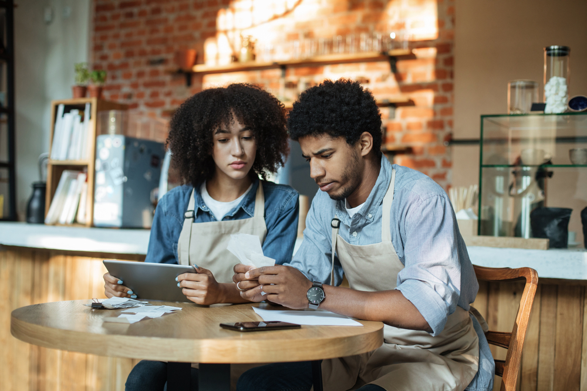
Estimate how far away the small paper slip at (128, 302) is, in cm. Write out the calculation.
Endpoints: (102, 304), (147, 301)
True size ≈ 11.2 cm
Apparent size = √((147 - 102)² + (304 - 301)²) = 45 px
Focal length ≈ 510 px
Distance from the camera = focal length × true size / apparent size = 510 × 11.2 / 45 = 126.9 cm
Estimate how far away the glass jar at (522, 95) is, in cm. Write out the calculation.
Endpoints: (522, 80), (522, 113)
True size ≈ 11.9 cm
Apparent size = 113 - 80 = 33 px
Distance from the camera = focal length × true size / apparent size = 510 × 11.9 / 33 = 183.9 cm
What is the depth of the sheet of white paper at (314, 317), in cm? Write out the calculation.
Endpoints: (257, 314), (355, 320)
True size ≈ 21.3 cm
Apparent size = √((355 - 257)² + (320 - 314)²) = 98 px
Distance from the camera = focal length × true size / apparent size = 510 × 21.3 / 98 = 110.8 cm
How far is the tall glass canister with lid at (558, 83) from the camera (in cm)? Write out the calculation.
Endpoints: (556, 45), (556, 113)
True size ≈ 23.8 cm
Apparent size = 113 - 45 = 68 px
Distance from the camera = focal length × true size / apparent size = 510 × 23.8 / 68 = 178.5 cm
